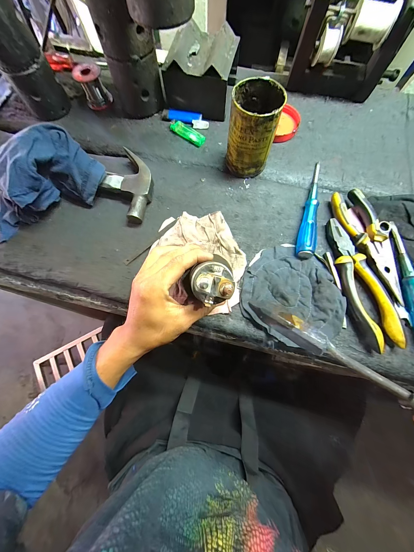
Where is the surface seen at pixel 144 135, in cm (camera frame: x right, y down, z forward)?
(-12.6, -28.4, 42.2)

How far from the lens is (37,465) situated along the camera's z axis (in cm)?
23.6

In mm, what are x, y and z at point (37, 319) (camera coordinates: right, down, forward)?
(-971, 247, 1188)

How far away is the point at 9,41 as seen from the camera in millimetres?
320

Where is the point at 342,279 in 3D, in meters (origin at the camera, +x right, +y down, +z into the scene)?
(0.203, 0.005, 0.312)

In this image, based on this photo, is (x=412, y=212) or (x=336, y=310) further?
(x=412, y=212)

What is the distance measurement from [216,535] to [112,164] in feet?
1.85

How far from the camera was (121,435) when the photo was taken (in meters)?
0.41

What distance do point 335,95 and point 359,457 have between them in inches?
57.65

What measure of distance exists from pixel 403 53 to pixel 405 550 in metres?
1.88

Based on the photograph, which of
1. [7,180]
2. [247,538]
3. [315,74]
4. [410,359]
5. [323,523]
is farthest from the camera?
[315,74]

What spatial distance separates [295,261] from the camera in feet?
1.08

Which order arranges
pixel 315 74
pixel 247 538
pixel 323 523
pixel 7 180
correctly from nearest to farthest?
pixel 247 538
pixel 7 180
pixel 323 523
pixel 315 74

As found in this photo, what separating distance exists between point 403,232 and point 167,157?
430 millimetres

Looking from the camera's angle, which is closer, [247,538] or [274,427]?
[247,538]

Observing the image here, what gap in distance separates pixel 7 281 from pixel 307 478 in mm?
678

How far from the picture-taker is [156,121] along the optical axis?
43.2 cm

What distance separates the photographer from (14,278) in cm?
36.4

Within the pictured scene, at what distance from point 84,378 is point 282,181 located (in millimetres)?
435

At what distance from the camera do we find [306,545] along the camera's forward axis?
355mm

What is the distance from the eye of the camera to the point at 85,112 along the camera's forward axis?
17.47 inches

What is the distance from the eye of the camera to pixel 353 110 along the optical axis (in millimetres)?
436

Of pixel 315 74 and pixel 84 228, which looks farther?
pixel 315 74
